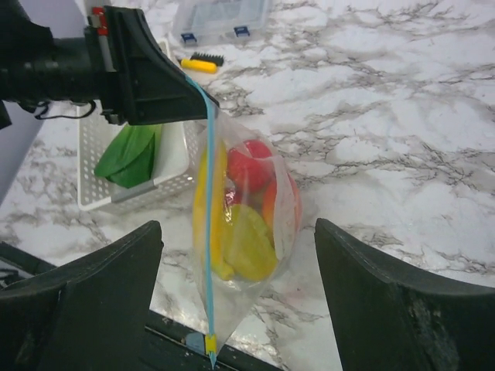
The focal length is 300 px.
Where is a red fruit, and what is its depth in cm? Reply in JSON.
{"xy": [250, 171], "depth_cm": 32.4}
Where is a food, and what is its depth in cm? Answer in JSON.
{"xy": [126, 164], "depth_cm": 52.1}
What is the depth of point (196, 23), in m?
0.63
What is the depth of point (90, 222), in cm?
58.4
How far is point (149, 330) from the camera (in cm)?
48.0
